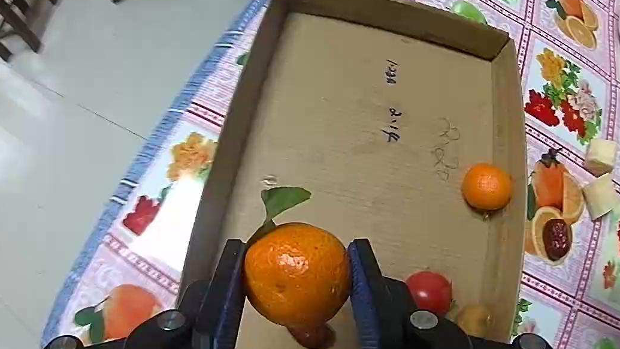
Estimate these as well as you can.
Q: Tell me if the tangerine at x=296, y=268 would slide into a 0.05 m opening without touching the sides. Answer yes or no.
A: yes
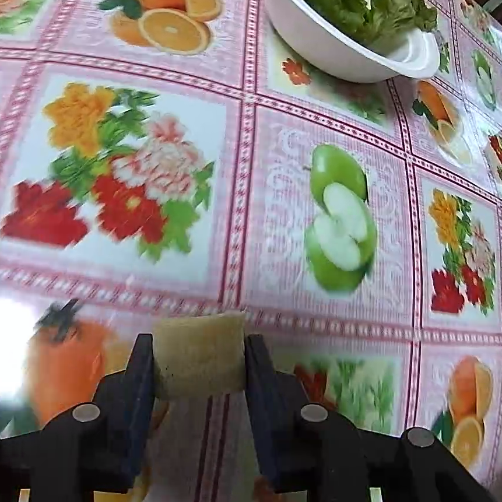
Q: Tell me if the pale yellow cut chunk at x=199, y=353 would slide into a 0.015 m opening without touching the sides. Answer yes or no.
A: no
